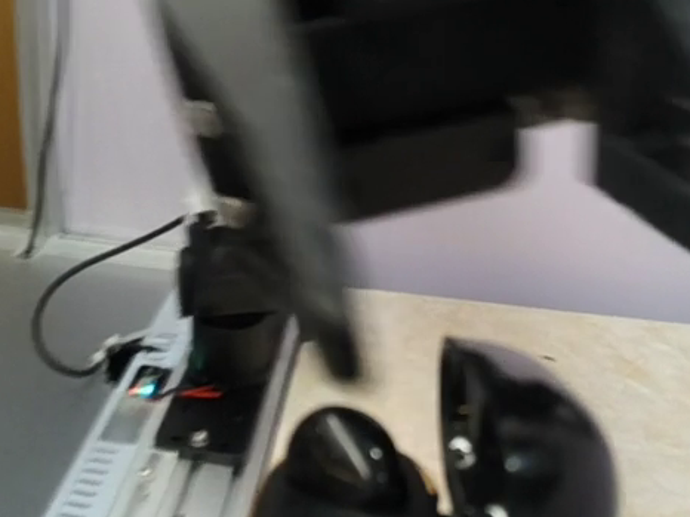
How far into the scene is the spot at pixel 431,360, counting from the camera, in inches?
26.0
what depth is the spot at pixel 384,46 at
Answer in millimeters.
147
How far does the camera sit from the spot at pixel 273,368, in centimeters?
61.2
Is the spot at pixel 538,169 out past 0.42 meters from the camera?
yes
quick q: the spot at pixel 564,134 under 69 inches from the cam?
yes
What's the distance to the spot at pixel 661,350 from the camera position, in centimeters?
70.0
